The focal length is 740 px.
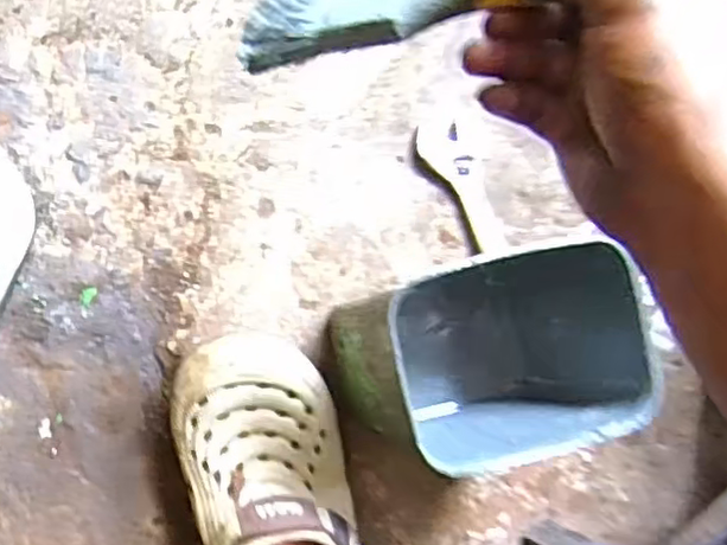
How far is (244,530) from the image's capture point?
1.519 feet

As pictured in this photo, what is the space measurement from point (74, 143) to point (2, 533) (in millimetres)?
304

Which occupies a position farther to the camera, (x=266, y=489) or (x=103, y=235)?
(x=103, y=235)

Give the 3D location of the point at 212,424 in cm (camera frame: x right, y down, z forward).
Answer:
(-10.5, 10.5, 49.5)

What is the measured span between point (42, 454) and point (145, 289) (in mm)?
150

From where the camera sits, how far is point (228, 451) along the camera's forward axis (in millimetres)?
495

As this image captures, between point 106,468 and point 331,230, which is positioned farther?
point 331,230

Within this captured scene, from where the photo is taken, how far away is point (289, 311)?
581 millimetres

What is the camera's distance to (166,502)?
552 millimetres

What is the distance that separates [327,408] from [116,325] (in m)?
0.175

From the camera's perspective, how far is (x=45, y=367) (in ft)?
1.727

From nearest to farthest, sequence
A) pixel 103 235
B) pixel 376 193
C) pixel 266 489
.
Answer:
pixel 266 489 < pixel 103 235 < pixel 376 193

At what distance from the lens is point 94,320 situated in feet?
1.784

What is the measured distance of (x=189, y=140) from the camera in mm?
582

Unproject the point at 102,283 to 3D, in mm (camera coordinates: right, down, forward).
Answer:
(-202, 8, 548)

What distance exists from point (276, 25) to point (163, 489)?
0.363 m

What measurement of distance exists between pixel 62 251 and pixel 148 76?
153mm

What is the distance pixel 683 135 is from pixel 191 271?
15.29 inches

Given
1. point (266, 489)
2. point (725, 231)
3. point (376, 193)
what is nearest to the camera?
point (725, 231)

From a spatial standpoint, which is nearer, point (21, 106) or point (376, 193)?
point (21, 106)

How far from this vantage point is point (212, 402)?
0.488 meters

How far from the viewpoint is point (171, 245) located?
57.0 centimetres

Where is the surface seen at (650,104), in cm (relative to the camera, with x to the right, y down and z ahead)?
(8.9, -5.3, 26.9)
